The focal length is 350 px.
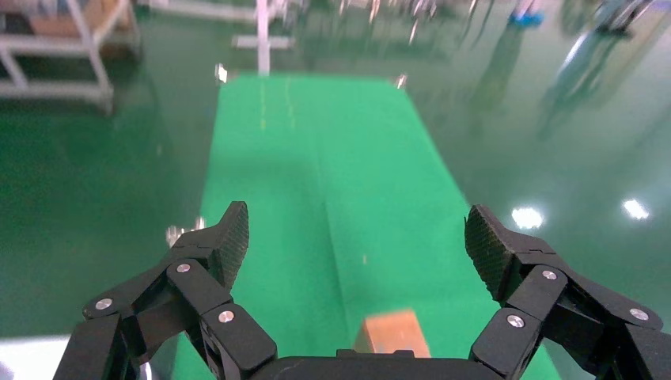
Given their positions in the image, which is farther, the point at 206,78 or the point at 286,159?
the point at 206,78

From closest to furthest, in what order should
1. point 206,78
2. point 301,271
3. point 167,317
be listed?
point 167,317 < point 301,271 < point 206,78

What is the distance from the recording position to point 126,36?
209.1 cm

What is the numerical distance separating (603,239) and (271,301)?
162.9 centimetres

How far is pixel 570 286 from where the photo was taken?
10.0cm

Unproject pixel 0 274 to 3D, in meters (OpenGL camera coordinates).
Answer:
(-1.123, -0.268, -1.140)

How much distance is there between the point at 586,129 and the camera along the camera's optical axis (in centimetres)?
215.4

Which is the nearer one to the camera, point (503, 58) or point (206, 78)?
point (206, 78)

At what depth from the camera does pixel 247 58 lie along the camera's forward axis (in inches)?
89.04

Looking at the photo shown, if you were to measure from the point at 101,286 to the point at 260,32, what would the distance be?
1.31 meters

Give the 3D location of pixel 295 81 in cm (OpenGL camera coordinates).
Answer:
(-13.2, 34.9, -107.6)

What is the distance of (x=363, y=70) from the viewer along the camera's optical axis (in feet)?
8.23

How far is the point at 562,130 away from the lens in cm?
213.2

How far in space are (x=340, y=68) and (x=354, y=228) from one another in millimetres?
2063

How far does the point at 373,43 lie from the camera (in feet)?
9.30

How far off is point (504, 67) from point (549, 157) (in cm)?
106.6

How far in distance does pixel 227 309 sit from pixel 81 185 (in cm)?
169.4

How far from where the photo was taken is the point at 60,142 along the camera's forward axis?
1.59 meters

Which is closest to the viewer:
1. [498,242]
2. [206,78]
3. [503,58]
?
[498,242]

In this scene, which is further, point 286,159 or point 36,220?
point 36,220

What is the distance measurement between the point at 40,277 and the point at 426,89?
2269mm

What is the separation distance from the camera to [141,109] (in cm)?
180.6

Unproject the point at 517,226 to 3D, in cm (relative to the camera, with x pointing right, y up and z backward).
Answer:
(82.1, -14.7, -157.3)
